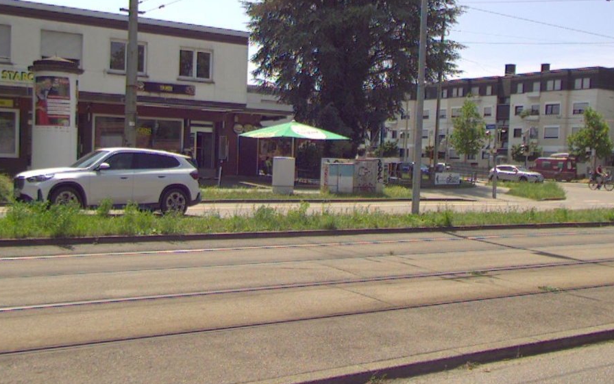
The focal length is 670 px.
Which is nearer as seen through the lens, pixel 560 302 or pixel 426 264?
pixel 560 302

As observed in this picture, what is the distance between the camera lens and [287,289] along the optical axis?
7624mm

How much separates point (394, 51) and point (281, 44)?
678 centimetres

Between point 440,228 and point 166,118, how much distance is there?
25.3 metres

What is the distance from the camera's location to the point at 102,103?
2999cm

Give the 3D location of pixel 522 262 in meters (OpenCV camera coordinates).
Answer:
(3.21, 1.03, 10.48)

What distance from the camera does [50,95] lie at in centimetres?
2007

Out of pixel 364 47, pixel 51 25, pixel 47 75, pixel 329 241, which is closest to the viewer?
pixel 329 241

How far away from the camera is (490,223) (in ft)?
52.7

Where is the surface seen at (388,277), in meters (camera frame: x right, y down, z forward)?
(1.02, 1.04, 8.73)

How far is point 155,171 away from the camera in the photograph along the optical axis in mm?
15852

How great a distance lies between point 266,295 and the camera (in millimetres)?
7247

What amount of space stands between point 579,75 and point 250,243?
78497 mm

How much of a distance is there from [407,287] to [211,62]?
24548 millimetres

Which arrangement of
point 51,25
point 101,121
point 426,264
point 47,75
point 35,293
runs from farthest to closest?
point 101,121, point 51,25, point 47,75, point 426,264, point 35,293

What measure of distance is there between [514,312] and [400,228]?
7130 millimetres

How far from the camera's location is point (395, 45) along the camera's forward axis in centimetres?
4098

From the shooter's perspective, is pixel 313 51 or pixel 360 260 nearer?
pixel 360 260

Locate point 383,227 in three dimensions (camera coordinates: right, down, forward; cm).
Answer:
(154, 70, 1411)

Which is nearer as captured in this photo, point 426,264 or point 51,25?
point 426,264

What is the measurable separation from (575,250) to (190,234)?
6.69m

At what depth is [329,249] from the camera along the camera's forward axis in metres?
11.0

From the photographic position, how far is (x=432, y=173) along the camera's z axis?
1416 inches
